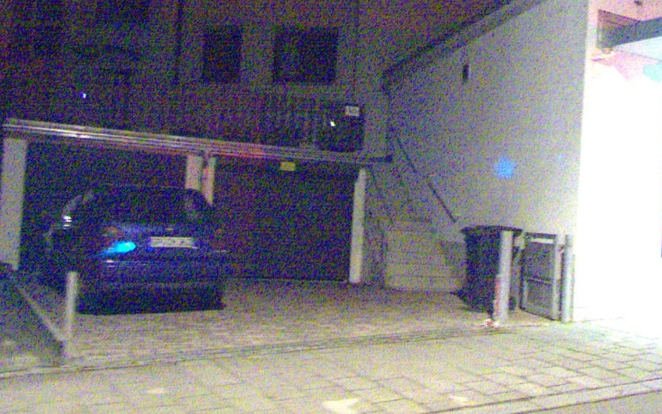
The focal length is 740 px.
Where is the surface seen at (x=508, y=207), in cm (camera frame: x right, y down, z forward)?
(251, 1, 1040)

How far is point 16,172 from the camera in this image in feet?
38.8

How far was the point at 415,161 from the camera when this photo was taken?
14.4 meters

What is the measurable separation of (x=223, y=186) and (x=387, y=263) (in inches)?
124

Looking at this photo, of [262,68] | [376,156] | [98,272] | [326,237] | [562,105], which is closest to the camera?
[98,272]

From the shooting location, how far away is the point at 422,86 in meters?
14.2

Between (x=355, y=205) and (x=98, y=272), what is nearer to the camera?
(x=98, y=272)

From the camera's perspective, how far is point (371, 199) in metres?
14.6

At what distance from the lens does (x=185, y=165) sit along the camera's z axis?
12724mm

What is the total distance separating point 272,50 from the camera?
61.6 ft

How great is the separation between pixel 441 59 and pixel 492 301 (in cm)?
622

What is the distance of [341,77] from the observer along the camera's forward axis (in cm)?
1804

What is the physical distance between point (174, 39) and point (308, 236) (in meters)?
8.25

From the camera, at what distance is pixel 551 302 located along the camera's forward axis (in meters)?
9.06

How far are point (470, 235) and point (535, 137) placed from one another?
1512 mm

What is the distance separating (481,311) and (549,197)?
1747mm

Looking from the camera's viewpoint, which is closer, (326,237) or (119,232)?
(119,232)

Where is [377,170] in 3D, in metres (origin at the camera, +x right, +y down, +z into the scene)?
(0.99, -0.74, 15.51)

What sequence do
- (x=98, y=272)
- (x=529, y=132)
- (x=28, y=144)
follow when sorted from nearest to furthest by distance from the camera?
(x=98, y=272)
(x=529, y=132)
(x=28, y=144)

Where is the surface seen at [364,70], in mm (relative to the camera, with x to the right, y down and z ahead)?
(799, -3093, 17392)

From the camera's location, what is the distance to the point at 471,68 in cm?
1194

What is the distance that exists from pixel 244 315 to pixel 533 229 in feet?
12.3

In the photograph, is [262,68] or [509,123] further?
[262,68]
